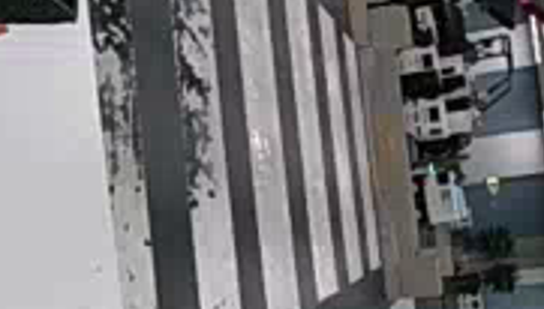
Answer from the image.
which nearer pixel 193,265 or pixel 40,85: Pixel 40,85.
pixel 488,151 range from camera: 1467 cm.
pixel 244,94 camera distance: 335 cm.
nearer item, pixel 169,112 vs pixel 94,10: Pixel 94,10.
